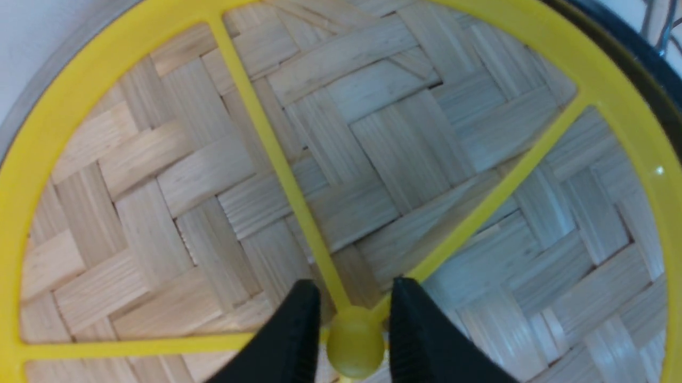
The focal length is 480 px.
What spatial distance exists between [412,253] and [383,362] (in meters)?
0.03

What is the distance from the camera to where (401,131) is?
0.408 feet

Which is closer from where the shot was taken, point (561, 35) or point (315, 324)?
point (315, 324)

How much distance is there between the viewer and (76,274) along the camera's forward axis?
11.9 centimetres

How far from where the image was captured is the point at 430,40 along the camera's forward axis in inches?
4.99

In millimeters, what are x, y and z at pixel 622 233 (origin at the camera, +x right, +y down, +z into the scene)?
(72, 9, 124)

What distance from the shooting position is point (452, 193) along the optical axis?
12.3 centimetres

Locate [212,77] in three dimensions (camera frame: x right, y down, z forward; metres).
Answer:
(-0.034, -0.031, 0.124)

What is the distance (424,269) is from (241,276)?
0.148ft

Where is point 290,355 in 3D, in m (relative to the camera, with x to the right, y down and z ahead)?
(-0.009, 0.027, 0.081)

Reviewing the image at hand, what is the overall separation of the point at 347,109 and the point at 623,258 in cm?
8.1

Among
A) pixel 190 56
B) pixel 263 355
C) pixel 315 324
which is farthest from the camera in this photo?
pixel 190 56

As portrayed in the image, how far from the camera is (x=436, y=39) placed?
0.416 feet

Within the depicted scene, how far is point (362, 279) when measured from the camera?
0.376ft

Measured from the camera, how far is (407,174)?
123 mm

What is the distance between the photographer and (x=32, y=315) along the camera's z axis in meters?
0.12

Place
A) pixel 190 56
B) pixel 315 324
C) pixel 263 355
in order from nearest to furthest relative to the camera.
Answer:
1. pixel 263 355
2. pixel 315 324
3. pixel 190 56

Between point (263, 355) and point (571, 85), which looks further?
point (571, 85)

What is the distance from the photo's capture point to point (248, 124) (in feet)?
0.40

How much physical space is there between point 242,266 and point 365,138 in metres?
0.04

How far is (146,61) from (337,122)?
52mm

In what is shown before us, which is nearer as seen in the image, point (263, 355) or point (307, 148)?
point (263, 355)
